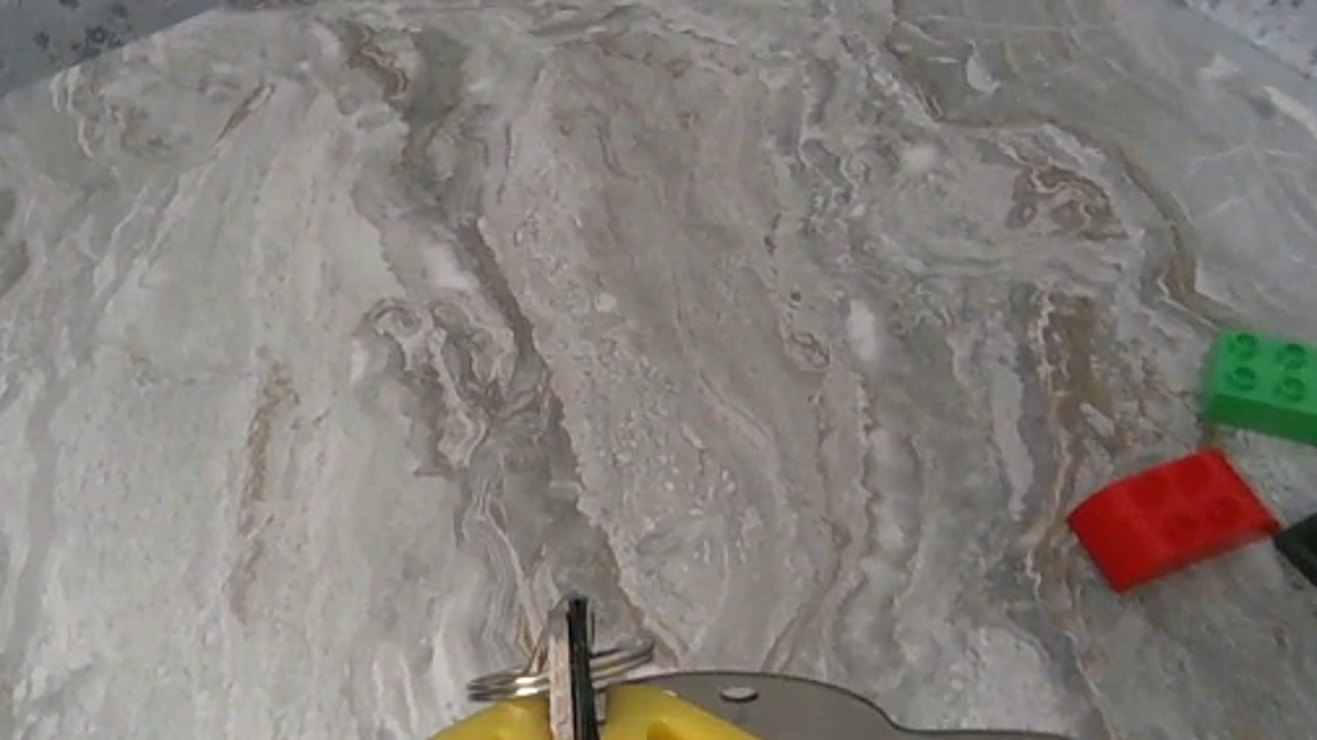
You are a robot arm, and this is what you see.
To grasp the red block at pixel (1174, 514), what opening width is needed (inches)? Roughly 1.3 inches
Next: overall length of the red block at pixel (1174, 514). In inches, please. Roughly 2.3 inches
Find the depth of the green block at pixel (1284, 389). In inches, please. Roughly 14.6 inches
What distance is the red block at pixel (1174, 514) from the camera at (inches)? Roughly 13.8 inches
